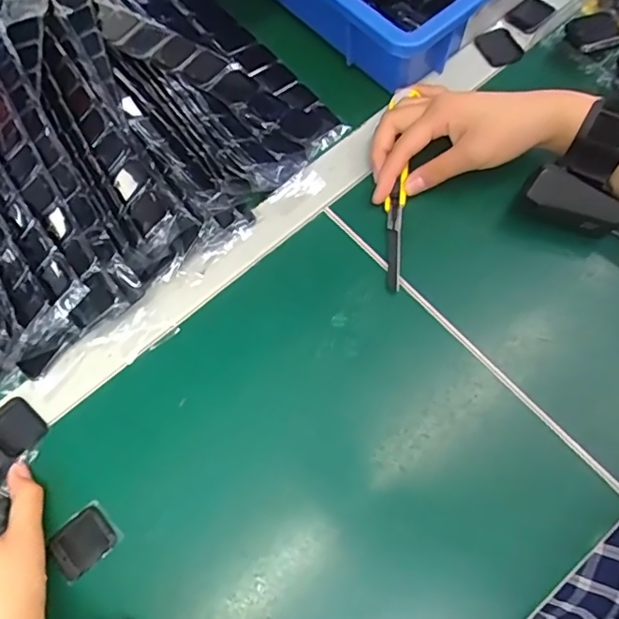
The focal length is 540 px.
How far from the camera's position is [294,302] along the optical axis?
444mm

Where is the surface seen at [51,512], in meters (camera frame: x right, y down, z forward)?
(-0.182, 0.144, 0.377)

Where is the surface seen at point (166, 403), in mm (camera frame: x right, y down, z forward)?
(-114, 74, 426)

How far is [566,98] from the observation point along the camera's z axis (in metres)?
0.392

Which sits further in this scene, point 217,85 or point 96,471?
point 217,85

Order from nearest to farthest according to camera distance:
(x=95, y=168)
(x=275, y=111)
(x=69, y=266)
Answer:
(x=69, y=266) → (x=95, y=168) → (x=275, y=111)

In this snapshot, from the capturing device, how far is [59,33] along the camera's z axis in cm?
49.1

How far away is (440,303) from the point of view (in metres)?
0.459

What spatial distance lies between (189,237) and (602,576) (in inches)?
16.09

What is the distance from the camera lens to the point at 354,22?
440mm

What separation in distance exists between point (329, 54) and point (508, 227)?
0.253 meters

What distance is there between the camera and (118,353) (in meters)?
0.408

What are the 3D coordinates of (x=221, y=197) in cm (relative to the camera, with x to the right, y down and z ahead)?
(-7.2, -9.2, 44.1)

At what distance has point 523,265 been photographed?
1.436ft

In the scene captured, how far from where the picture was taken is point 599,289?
0.421 meters

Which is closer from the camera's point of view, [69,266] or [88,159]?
[69,266]

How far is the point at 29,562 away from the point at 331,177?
0.355 meters

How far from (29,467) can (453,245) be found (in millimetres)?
364

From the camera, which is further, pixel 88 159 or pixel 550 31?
pixel 550 31

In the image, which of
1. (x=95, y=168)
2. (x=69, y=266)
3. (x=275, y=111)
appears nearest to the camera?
(x=69, y=266)

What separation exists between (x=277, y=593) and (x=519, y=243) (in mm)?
366

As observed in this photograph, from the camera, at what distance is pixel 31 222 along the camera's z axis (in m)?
0.405
